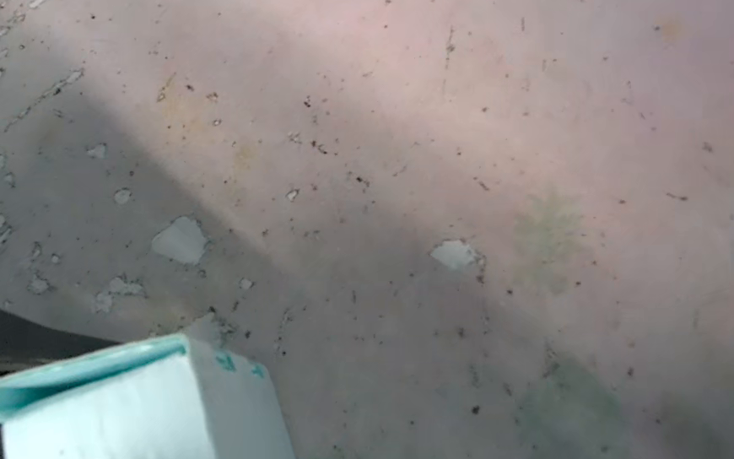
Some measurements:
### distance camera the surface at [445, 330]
20.3cm

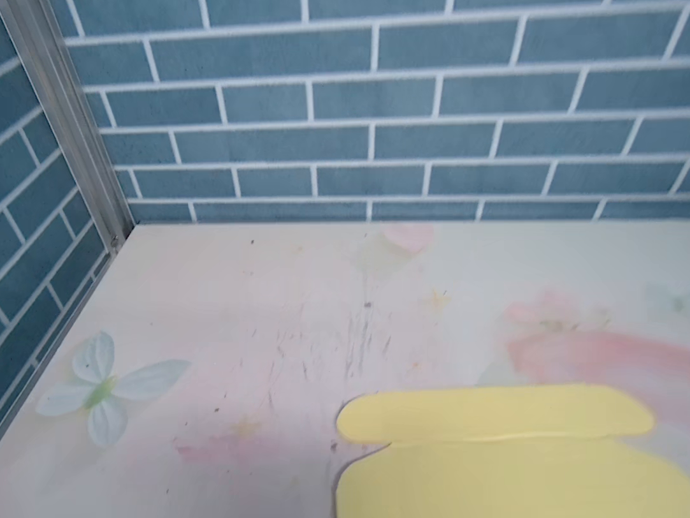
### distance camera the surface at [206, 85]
45.1cm

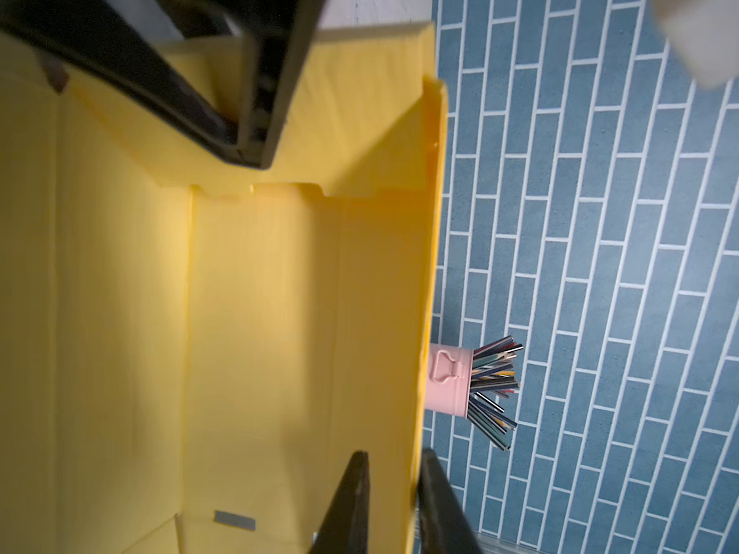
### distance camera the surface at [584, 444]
56.6cm

